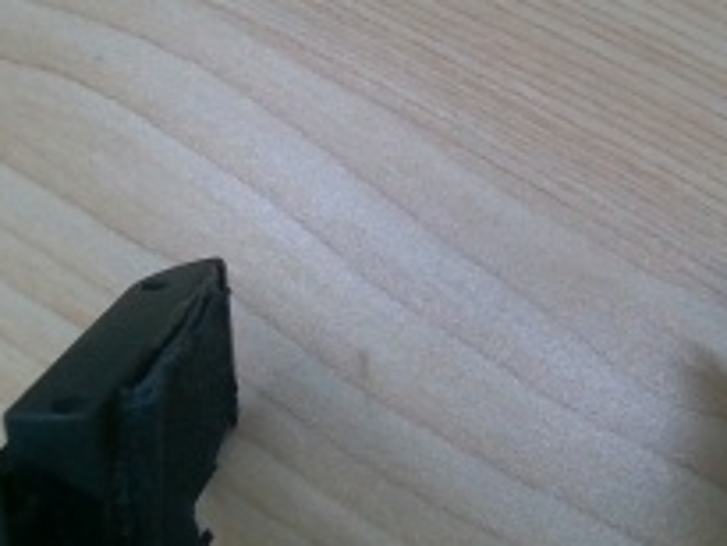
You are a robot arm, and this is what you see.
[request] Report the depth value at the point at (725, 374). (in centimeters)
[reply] 10.5 cm
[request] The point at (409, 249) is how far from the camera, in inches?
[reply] 4.6 in
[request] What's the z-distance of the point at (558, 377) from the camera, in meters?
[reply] 0.106 m
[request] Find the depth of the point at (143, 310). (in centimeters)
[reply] 7.8 cm
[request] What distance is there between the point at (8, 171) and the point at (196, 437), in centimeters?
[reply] 7.3 cm
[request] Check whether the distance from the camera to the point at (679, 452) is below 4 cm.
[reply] No
